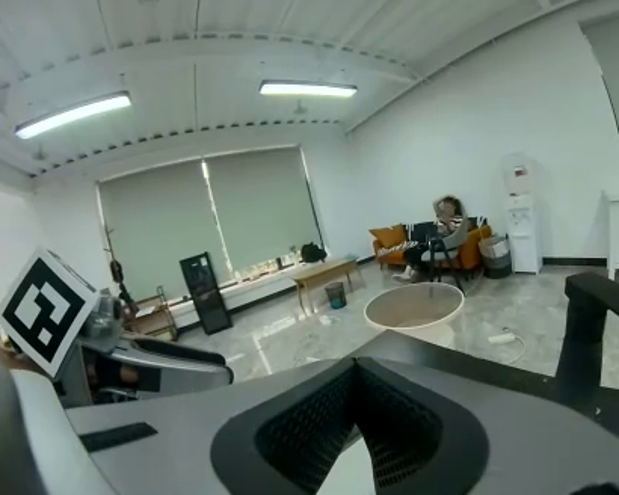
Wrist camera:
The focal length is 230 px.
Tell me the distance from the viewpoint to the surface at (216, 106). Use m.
about 2.676 m
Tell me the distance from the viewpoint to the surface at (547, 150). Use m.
about 1.406 m
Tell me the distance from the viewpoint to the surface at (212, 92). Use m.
about 2.359 m
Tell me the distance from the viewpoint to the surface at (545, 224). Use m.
about 1.602 m
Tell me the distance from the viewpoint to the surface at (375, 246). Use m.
about 3.487 m
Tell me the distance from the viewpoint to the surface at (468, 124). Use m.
about 2.114 m
